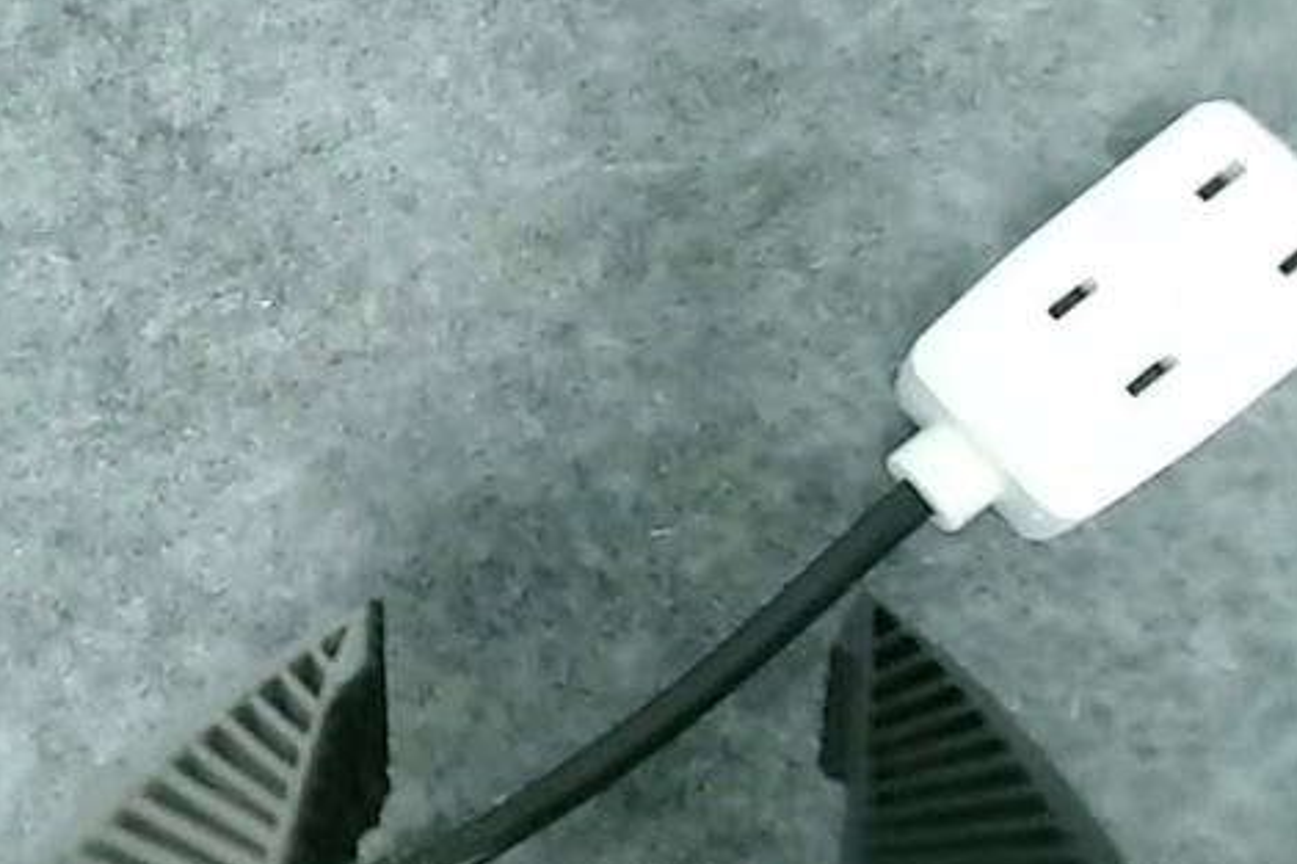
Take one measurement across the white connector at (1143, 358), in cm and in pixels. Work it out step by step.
True size ≈ 3.0 cm
Endpoints: (1041, 231), (1207, 438)
Apparent size = √((1207 - 1041)² + (438 - 231)²) = 265 px
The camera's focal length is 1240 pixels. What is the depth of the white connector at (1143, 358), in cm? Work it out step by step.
Depth = focal length × true size / apparent size = 1240 × 3.0 / 265 = 14.0 cm
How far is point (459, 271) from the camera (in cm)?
18.0
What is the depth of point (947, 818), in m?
0.093
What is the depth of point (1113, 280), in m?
0.145
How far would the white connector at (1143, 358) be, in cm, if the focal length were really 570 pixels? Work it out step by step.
Depth = focal length × true size / apparent size = 570 × 3.0 / 265 = 6.5 cm
